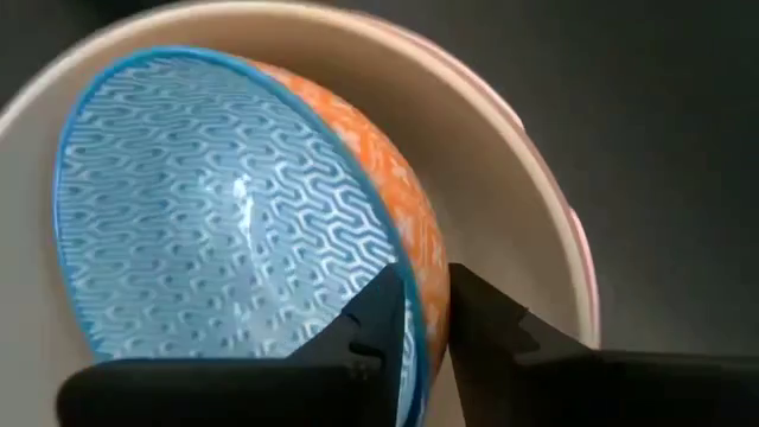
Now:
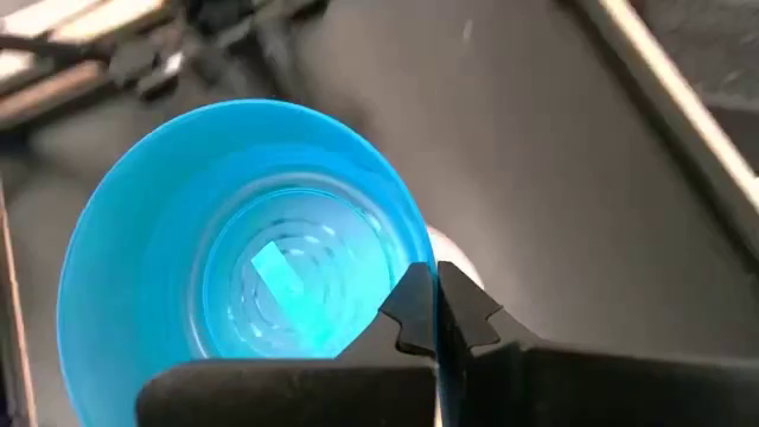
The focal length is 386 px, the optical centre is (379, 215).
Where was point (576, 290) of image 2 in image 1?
[669, 45]
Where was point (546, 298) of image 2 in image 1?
[616, 79]
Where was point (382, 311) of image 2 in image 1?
on the gripper
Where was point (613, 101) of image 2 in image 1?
out of view
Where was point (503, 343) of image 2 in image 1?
on the gripper
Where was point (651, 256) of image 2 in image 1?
out of view
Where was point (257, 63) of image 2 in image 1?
out of view
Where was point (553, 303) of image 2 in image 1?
[631, 83]
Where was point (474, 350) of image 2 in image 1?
on the gripper
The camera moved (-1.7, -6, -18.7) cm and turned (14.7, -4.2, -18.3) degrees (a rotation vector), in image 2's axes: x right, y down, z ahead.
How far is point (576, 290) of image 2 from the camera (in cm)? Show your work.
Match in image 1: (669, 45)
Lens distortion: small
With the camera's turn undone = (669, 45) rotated by (-14.7, 4.2, 18.3) degrees = (725, 247)
Disparity in x = 725 − 576 = 149 px
Pixels from centre = 725 − 379 = 346 px
Depth = (focal length × move right − pixels from centre × move ahead) ÷ disparity = (386 × (-1.7) − 346 × (-18.7)) ÷ 149 = (-656.2 − (-6470.2)) ÷ 149 = 5814 ÷ 149 = 39.0 cm
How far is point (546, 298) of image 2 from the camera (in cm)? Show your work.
Match in image 1: (616, 79)
Lens distortion: small
With the camera's turn undone = (616, 79) rotated by (-14.7, 4.2, 18.3) degrees = (664, 263)
Disparity in x = 664 − 546 = 118 px
Pixels from centre = 664 − 379 = 285 px
Depth = (focal length × move right − pixels from centre × move ahead) ÷ disparity = (386 × (-1.7) − 285 × (-18.7)) ÷ 118 = (-656.2 − (-5329.5)) ÷ 118 = 4673.3 ÷ 118 = 39.6 cm
